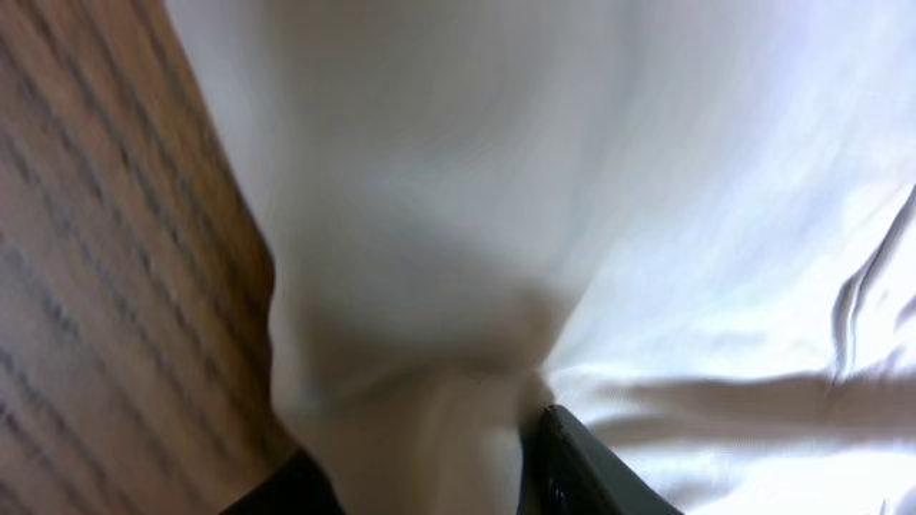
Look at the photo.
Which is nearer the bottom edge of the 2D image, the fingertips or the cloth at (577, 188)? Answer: the fingertips
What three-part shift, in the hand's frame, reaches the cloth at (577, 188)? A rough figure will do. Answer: 3 cm to the right, 4 cm up and 3 cm forward
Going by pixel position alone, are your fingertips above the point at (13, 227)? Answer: no
